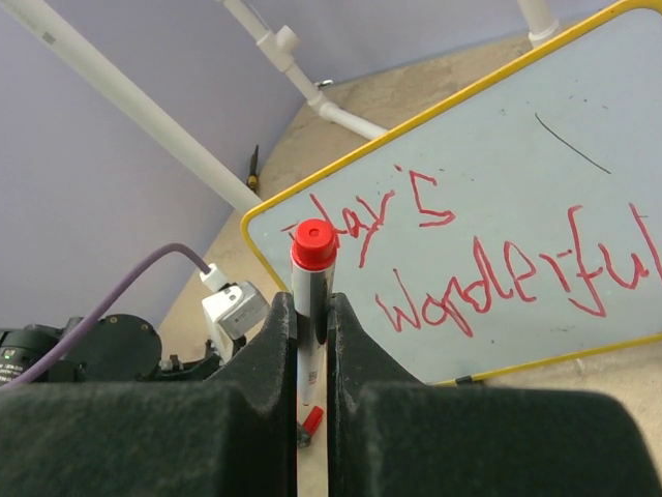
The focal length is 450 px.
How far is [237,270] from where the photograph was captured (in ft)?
2.43

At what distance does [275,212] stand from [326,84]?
0.70m

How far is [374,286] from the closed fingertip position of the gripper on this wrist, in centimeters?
20.5

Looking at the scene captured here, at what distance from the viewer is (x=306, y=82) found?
2.621ft

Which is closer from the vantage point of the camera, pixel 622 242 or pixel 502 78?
pixel 502 78

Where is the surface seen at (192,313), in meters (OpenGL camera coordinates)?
(-0.234, -0.109, -0.751)

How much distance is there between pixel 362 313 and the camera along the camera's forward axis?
0.36 meters

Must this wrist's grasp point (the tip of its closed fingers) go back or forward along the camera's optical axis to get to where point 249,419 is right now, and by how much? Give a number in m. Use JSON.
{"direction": "back", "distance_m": 0.103}

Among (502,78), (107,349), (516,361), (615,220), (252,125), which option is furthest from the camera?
(252,125)

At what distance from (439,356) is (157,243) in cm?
61.0

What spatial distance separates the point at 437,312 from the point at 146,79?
684 mm

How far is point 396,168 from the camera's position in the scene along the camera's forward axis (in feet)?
0.97

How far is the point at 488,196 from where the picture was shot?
288 millimetres

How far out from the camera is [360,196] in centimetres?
31.4

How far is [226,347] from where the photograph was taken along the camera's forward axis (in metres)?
0.39

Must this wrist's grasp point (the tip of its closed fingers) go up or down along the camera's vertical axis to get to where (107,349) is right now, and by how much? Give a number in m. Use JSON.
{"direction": "down", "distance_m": 0.041}

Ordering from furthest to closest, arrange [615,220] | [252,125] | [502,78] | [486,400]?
1. [252,125]
2. [615,220]
3. [502,78]
4. [486,400]

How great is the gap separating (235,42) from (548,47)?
2.537 ft

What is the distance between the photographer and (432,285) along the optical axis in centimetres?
33.4

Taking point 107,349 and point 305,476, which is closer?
point 107,349

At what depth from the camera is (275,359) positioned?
95 millimetres

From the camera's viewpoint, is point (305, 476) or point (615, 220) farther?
point (305, 476)

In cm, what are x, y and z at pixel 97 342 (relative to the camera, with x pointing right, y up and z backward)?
(-16.0, -6.4, -30.2)

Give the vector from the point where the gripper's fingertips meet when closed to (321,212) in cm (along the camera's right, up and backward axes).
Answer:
(-0.1, 5.4, -18.1)

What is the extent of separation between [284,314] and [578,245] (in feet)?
0.76

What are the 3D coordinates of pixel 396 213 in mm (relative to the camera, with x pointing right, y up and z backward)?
(45, 24, -312)

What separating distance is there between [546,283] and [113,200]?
694 millimetres
